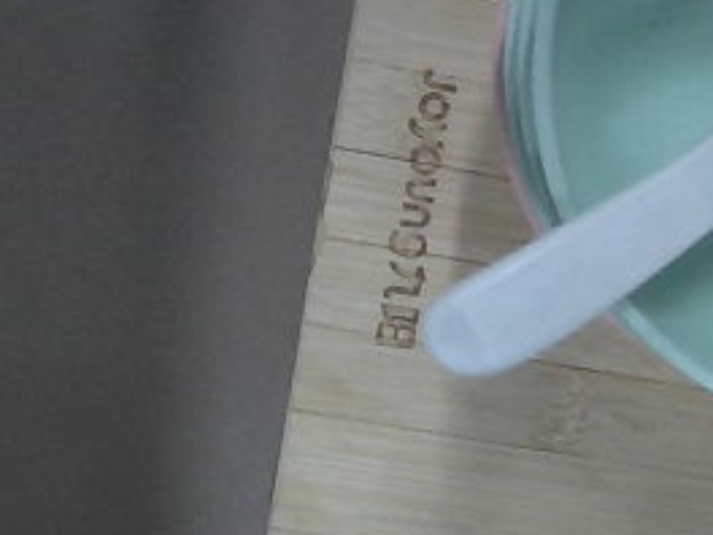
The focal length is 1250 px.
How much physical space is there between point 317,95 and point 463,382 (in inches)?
3.26

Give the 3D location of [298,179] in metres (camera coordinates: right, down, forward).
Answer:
(-0.015, -0.023, 0.324)

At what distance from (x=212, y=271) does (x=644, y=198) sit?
14.4 cm

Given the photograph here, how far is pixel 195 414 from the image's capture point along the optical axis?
12.96 inches

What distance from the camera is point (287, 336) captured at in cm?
32.7

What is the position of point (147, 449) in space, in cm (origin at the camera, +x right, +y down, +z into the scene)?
(-5.4, 4.7, 33.0)

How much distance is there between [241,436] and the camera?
329 mm

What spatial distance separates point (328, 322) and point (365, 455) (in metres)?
0.036

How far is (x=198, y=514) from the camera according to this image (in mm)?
331

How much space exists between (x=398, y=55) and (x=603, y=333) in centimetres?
8.9

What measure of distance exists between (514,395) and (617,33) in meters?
0.109

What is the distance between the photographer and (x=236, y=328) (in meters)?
0.327

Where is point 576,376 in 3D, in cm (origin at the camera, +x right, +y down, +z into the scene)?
(5.7, 2.8, 32.1)

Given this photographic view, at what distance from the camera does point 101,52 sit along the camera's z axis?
1.060 ft

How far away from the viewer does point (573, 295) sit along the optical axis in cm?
20.9

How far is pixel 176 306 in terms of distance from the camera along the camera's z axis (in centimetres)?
32.7

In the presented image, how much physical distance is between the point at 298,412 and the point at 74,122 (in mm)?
94

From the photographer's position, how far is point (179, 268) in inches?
12.86
